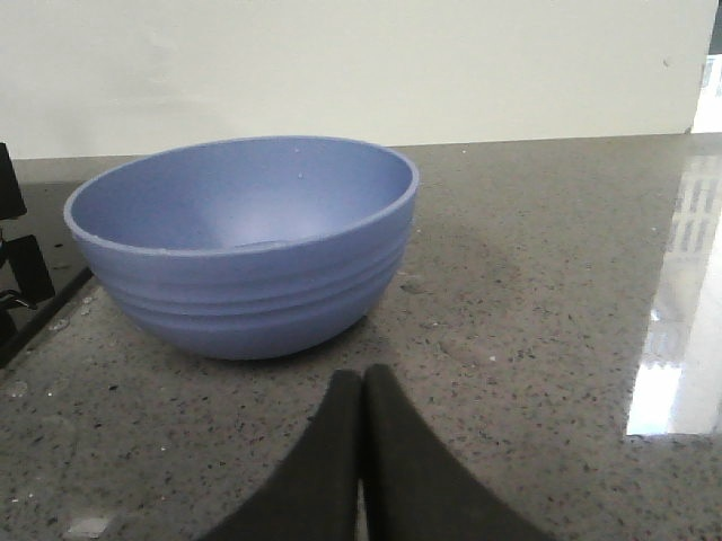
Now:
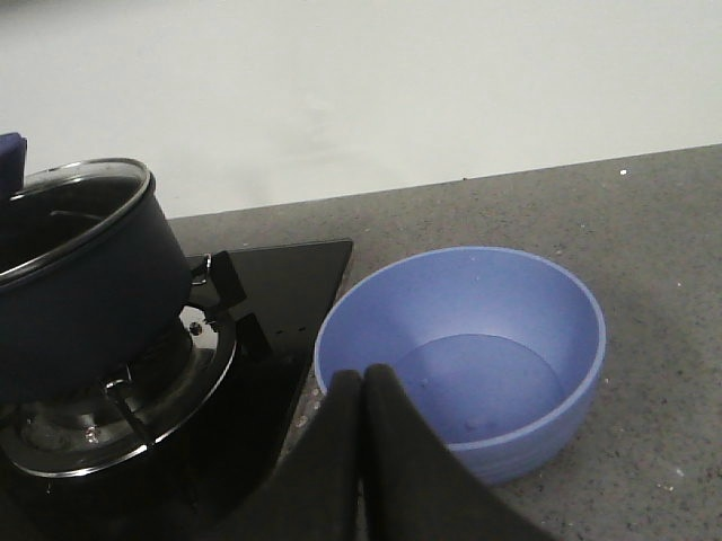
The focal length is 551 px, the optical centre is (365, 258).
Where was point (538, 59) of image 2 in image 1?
[391, 27]
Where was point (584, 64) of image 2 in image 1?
[433, 40]
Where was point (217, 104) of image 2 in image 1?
[39, 24]
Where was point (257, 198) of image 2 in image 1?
[76, 146]
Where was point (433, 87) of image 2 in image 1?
[286, 41]
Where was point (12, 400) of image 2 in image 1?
out of view
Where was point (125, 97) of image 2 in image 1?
out of view
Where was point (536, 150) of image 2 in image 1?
[385, 125]
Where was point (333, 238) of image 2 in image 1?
hidden
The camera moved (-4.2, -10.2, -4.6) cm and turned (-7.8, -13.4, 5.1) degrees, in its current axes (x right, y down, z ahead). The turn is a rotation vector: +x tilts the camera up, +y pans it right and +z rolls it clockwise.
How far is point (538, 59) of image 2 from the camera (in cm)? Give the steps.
In image 1: (391, 27)
Lens distortion: small
Corrected for the turn = (391, 27) rotated by (7.8, 13.4, -5.1) degrees = (504, -86)
Parallax in y = -86 − 59 = -145 px
Pixels from centre = -86 − 258 = -344 px
Depth = (focal length × move down − pixels from centre × move ahead) / parallax = (551 × (-10.2) − (-344) × (-4.6)) / (-145) = (-5620.2 − 1582.4) / (-145) = -7202.6 / (-145) = 49.7 cm
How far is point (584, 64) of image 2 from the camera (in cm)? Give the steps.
In image 1: (433, 40)
Lens distortion: small
Corrected for the turn = (433, 40) rotated by (7.8, 13.4, -5.1) degrees = (554, -81)
Parallax in y = -81 − 64 = -145 px
Pixels from centre = -81 − 258 = -339 px
Depth = (focal length × move down − pixels from centre × move ahead) / parallax = (551 × (-10.2) − (-339) × (-4.6)) / (-145) = (-5620.2 − 1559.4) / (-145) = -7179.6 / (-145) = 49.5 cm
